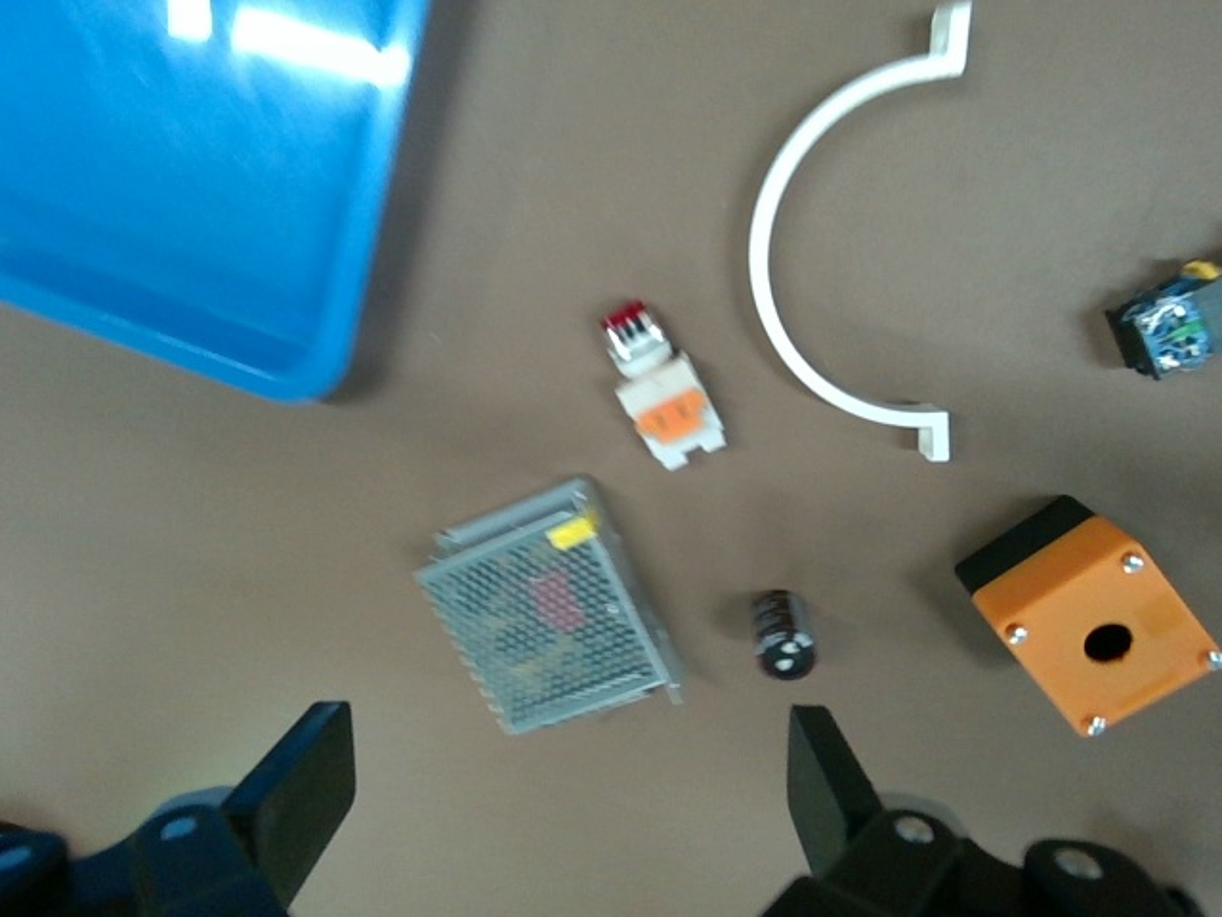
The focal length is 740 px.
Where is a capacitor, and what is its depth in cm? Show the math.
Pixel: (778, 610)
Edge pixels: (779, 591), (789, 679)
Apparent size = sqrt((789 - 779)**2 + (679 - 591)**2) = 89 px
Physical size ~ 4.8 cm
Depth = focal length * physical size / apparent size = 740 * 4.8 / 89 = 39.9 cm
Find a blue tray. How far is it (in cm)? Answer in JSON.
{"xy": [197, 148], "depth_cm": 36.9}
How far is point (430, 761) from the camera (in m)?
0.478
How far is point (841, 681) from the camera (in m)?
0.428
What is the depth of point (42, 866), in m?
0.096
